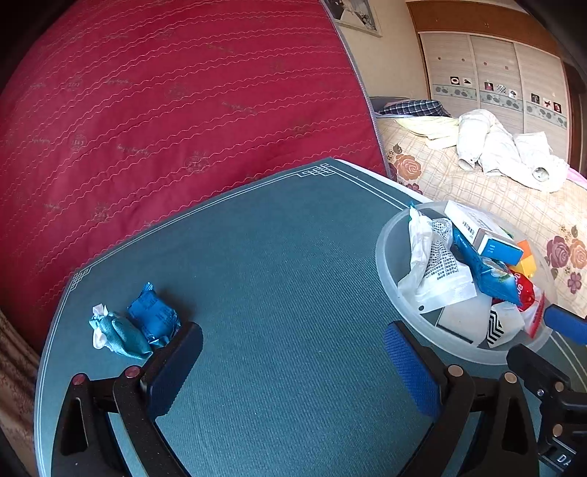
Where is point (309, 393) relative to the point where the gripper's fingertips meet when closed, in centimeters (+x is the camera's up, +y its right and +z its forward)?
(-7.1, 1.2, 2.4)

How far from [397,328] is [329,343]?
0.098 meters

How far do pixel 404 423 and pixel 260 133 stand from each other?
66.8 centimetres

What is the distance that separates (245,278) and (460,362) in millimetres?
246

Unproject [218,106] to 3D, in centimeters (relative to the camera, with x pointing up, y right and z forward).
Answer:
(41.8, -21.0, 49.5)

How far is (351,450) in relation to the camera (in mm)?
114

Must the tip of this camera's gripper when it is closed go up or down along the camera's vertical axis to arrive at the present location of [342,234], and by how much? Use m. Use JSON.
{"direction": "up", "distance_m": 0.067}

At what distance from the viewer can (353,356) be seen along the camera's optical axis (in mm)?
172

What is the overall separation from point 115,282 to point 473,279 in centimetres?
51.9

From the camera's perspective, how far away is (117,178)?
1.448ft

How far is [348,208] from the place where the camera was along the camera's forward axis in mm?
341

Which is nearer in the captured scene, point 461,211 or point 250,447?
point 250,447

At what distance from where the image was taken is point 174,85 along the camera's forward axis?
16.45 inches

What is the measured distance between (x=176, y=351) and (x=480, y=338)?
0.669 ft

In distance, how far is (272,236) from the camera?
1.061ft

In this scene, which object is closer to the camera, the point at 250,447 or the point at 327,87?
the point at 250,447

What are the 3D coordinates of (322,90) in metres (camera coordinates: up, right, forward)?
(0.544, 0.089, 0.580)

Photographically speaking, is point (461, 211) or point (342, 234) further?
point (342, 234)

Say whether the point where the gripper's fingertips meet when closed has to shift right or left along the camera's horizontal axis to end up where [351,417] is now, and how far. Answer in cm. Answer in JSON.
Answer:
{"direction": "right", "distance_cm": 4.2}

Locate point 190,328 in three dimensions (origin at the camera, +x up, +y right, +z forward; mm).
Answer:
(-33, -50, 97)

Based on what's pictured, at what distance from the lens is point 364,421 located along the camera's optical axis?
0.422ft

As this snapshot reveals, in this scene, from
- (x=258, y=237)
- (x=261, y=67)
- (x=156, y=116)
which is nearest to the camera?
(x=258, y=237)

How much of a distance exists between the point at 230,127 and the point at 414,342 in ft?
2.079

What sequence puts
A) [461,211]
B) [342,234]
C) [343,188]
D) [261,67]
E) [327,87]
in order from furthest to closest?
[327,87] → [261,67] → [343,188] → [342,234] → [461,211]

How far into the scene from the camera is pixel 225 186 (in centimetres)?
56.9

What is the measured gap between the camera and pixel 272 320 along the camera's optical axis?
0.709 ft

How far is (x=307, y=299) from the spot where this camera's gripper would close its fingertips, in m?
0.098
